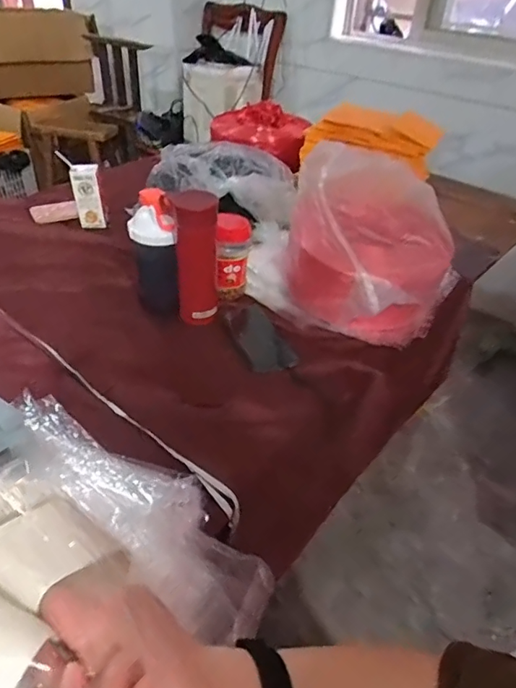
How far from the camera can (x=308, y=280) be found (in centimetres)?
89.4

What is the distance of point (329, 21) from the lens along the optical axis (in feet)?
7.66

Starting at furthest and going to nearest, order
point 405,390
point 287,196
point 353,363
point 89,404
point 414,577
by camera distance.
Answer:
point 414,577 > point 287,196 > point 405,390 > point 353,363 > point 89,404

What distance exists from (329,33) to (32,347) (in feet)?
7.78

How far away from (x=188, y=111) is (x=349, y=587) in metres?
2.32

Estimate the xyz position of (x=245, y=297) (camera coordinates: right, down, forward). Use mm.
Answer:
(-24, -89, 959)

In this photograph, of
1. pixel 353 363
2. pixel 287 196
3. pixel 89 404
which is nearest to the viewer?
pixel 89 404

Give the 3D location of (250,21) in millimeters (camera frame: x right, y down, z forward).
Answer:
(-37, -1561, 2423)

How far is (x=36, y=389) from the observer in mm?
735

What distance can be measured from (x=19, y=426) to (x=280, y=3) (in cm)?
261.8

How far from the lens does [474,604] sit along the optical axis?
1.24m

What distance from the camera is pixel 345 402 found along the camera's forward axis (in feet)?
2.80

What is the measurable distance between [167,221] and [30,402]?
0.33 meters

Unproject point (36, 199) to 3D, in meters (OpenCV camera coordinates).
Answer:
(-0.558, -0.365, 1.265)

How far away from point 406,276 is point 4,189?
2.30m

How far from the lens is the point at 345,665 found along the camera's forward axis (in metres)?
0.40

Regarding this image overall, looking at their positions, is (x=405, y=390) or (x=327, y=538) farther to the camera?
(x=327, y=538)

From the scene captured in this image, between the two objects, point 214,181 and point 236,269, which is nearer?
point 236,269

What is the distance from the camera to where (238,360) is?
0.80 m

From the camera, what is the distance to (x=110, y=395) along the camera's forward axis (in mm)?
723

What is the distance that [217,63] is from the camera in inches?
92.51

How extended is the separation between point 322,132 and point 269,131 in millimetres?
354
